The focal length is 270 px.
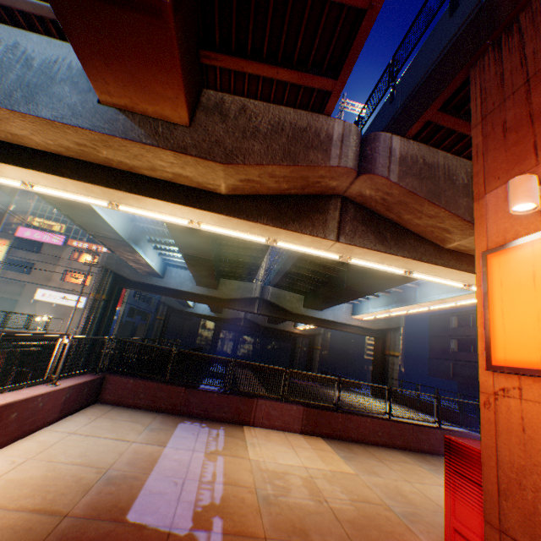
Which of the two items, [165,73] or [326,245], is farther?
[326,245]

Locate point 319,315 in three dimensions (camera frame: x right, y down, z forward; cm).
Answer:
(514, 478, 2861)

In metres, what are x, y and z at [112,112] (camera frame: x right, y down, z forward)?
(-3.72, -3.72, 6.35)

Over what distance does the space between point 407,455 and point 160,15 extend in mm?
14114

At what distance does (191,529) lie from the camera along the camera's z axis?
4.15 metres

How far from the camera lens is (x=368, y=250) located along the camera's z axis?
27.0ft

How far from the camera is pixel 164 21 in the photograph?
14.7 ft

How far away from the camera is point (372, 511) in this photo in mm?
5633

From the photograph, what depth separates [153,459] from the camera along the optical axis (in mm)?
6129

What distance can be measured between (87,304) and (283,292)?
88.7 ft

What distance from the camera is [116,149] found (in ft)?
21.8

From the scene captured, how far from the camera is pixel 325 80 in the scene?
647cm

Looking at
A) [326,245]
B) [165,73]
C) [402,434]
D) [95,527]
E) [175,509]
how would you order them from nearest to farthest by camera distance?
[95,527] → [175,509] → [165,73] → [326,245] → [402,434]

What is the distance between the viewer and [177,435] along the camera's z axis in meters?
7.78

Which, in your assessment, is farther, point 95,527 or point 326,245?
point 326,245

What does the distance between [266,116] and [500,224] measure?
5684 millimetres

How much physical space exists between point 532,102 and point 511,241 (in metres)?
2.16

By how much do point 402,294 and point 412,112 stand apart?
1614 centimetres

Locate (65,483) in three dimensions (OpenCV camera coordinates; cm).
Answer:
(-357, 370, 471)

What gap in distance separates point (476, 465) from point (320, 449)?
6.16 meters

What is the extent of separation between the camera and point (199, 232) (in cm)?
1341

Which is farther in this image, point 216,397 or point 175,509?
point 216,397

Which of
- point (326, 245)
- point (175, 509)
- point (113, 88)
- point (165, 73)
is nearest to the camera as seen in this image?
point (175, 509)
